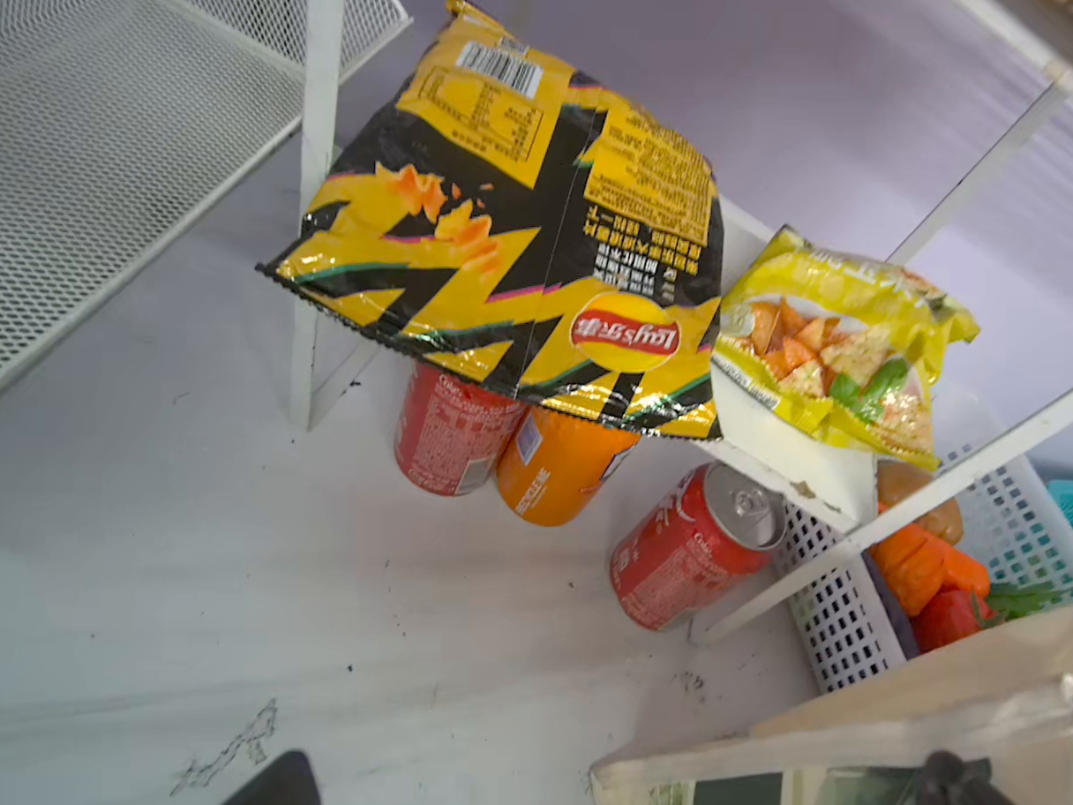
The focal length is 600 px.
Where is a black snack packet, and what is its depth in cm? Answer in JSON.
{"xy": [524, 230], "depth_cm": 26.5}
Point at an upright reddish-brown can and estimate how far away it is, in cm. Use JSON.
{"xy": [453, 432], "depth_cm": 32.3}
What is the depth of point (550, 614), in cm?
37.1
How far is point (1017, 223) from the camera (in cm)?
49.1
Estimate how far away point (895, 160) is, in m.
0.472
